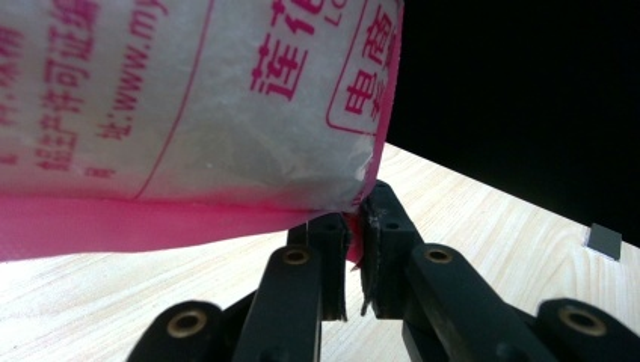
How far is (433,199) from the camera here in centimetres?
27.6

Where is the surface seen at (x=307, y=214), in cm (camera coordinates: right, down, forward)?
(-0.3, 0.9, 8.3)

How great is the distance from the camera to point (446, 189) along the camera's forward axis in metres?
0.30

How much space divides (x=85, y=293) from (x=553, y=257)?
0.29m

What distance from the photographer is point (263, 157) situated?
0.245ft

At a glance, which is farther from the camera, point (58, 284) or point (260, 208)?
point (58, 284)

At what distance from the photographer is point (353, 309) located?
6.69 inches

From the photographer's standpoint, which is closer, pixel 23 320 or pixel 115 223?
pixel 115 223

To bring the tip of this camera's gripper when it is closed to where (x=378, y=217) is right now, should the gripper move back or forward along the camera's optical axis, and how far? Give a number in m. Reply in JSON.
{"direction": "back", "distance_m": 0.031}

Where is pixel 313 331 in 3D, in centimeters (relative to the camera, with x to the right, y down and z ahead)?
(-0.1, 2.4, 5.3)

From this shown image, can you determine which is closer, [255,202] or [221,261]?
[255,202]

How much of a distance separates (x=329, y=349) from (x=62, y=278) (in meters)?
0.14

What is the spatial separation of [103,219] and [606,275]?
0.29m

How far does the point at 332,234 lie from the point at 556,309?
0.04 m

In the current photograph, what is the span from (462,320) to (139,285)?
163mm

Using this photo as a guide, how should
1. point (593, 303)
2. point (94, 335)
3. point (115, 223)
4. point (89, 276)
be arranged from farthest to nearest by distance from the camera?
point (593, 303)
point (89, 276)
point (94, 335)
point (115, 223)

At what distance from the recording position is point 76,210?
68 mm

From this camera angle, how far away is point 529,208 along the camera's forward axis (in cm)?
28.5

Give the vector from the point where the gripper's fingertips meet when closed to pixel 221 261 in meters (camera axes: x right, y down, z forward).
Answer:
(-0.066, 0.038, 0.072)

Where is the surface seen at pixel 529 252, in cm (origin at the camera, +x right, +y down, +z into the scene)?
(14.8, 5.1, 23.2)

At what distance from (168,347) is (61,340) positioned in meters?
0.13

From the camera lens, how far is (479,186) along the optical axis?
0.31m

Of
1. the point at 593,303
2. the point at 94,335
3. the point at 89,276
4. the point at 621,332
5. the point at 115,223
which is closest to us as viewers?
the point at 621,332

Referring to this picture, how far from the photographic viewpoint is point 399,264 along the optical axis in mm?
79

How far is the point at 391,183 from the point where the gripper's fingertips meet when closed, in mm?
186

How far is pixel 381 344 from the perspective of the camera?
15.5 centimetres

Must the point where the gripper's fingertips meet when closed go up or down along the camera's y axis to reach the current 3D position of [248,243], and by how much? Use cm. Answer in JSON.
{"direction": "down", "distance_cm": 3.1}
